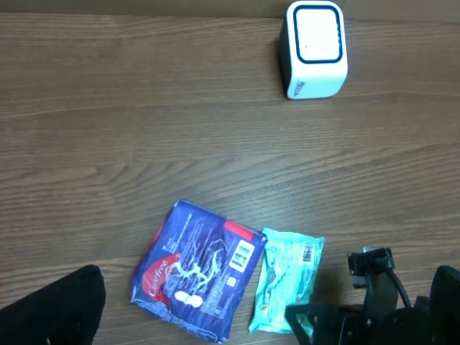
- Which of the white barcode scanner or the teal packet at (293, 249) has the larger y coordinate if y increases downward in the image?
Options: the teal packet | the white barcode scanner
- the teal packet
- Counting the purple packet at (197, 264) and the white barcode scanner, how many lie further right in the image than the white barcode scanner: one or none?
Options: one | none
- none
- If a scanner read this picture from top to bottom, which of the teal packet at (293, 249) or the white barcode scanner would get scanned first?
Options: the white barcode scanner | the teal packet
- the white barcode scanner
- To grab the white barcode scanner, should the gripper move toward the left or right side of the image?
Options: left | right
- right
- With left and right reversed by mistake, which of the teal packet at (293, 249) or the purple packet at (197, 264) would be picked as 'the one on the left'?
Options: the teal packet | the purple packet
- the teal packet
